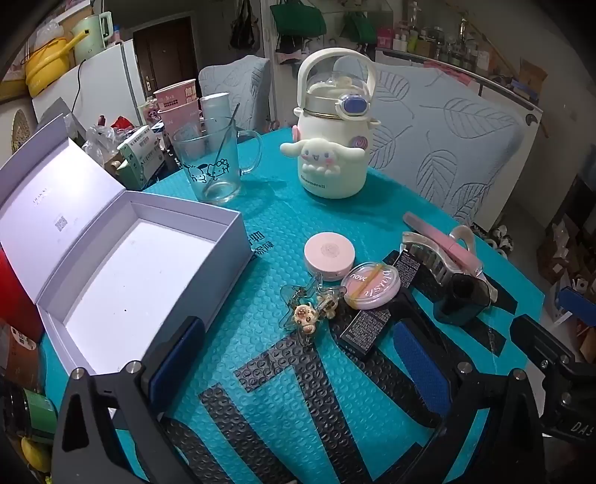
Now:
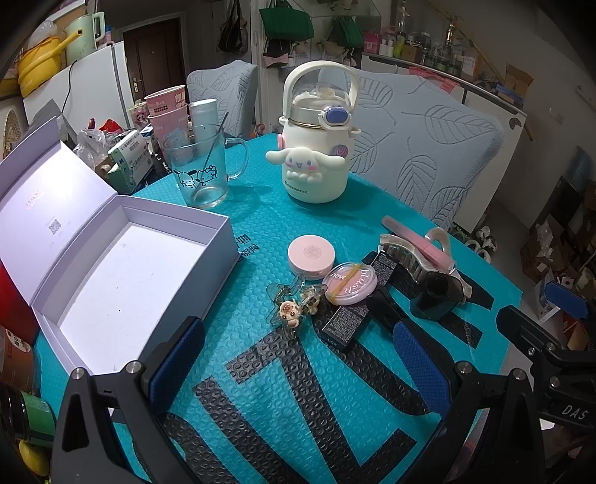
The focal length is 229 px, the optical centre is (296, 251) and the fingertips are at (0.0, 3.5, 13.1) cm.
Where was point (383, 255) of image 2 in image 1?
[405, 255]
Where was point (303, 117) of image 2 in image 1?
[319, 107]
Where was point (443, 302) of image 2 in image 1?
[468, 305]
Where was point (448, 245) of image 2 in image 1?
[473, 245]
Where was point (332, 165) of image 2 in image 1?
[351, 157]
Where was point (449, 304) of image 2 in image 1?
[475, 309]
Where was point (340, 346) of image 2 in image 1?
[359, 354]
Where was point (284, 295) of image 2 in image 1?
[299, 298]
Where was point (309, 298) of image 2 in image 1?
[326, 301]
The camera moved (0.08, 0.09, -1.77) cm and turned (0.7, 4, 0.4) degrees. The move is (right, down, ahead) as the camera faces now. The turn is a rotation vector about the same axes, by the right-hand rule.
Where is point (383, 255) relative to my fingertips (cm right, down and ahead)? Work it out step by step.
In image 1: (405, 255)
Lens distortion: small
With the camera's turn undone = (405, 255) rotated by (-0.7, -4, -0.4) degrees = (386, 257)
Disparity in x = 386 - 383 = 3 px, too small to triangulate
Estimated depth ≈ 24.1 cm
Right of the camera ≈ 9.6 cm
Down from the camera ≈ 0.4 cm
Offset = (right, down, depth) - fingertips = (9.6, 0.4, 24.1) - (0.0, 3.5, 13.1) = (9.6, -3.1, 11.0) cm
Would the fingertips close on that exact spot? no
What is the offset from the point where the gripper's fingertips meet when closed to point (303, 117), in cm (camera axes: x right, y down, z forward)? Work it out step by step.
In image 1: (319, 107)
Lens distortion: too large to triangulate
Estimated depth ≈ 23.1 cm
Right of the camera ≈ 0.7 cm
Down from the camera ≈ -15.5 cm
Offset = (right, down, depth) - fingertips = (0.7, -15.5, 23.1) - (0.0, 3.5, 13.1) = (0.7, -19.0, 10.0) cm
Would the fingertips close on that exact spot? no
